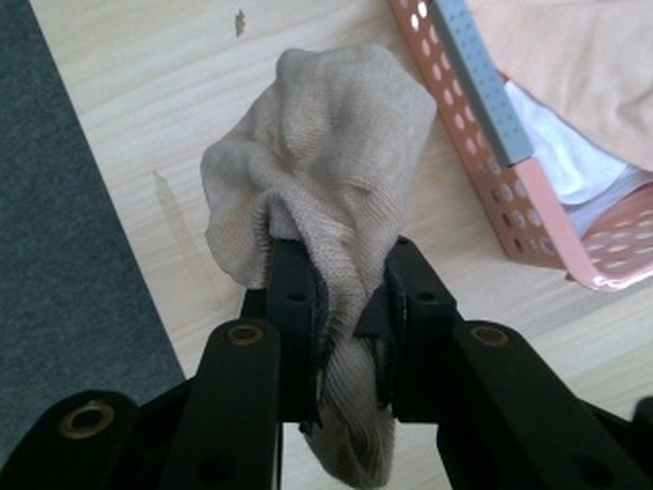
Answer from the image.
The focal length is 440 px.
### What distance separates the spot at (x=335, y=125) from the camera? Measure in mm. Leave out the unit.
95

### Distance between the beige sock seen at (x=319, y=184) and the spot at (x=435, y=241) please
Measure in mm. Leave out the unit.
189

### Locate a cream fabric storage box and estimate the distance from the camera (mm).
no cream fabric storage box visible

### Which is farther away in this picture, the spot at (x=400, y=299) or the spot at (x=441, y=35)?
spot at (x=441, y=35)

